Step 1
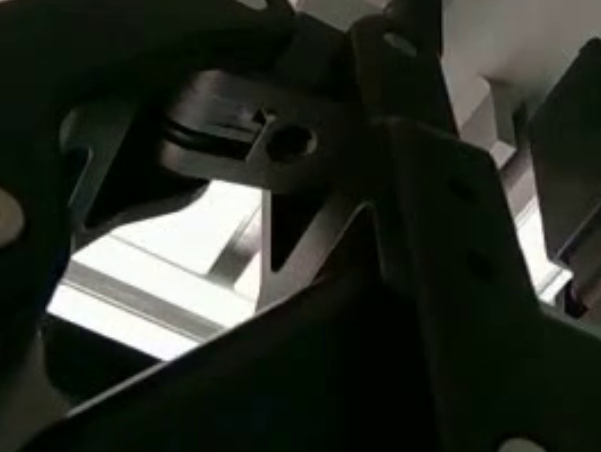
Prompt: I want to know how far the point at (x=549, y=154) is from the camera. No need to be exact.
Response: Approximately 15 cm

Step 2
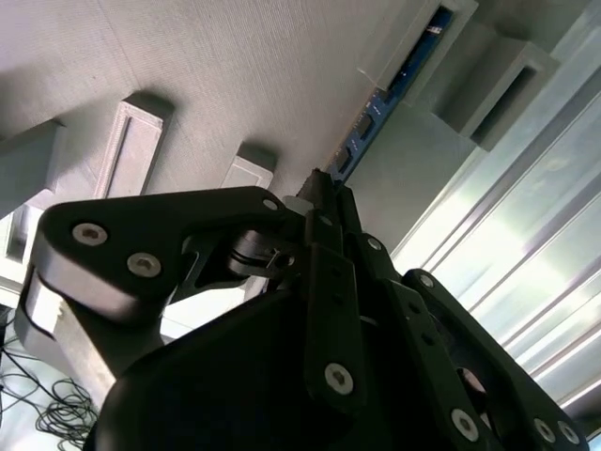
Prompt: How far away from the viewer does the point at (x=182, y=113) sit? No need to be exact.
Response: Approximately 15 cm

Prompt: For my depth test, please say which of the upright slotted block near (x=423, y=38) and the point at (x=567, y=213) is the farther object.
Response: The point at (x=567, y=213)

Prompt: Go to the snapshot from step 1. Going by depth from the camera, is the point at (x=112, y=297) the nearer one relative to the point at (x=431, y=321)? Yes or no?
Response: No

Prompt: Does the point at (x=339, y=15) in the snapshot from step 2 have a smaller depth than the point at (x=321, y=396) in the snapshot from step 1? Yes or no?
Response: No

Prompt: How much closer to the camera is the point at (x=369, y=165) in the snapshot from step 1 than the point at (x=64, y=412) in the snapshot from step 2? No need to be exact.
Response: 138 cm

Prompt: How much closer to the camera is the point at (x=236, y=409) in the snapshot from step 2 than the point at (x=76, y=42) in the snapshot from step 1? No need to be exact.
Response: 3 cm

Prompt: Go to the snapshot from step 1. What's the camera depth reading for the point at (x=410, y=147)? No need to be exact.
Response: Approximately 9 cm

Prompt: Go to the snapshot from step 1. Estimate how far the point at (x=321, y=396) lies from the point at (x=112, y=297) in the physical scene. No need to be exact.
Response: Approximately 20 cm

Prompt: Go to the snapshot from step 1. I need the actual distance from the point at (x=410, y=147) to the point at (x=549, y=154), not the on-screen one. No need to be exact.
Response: Approximately 6 cm

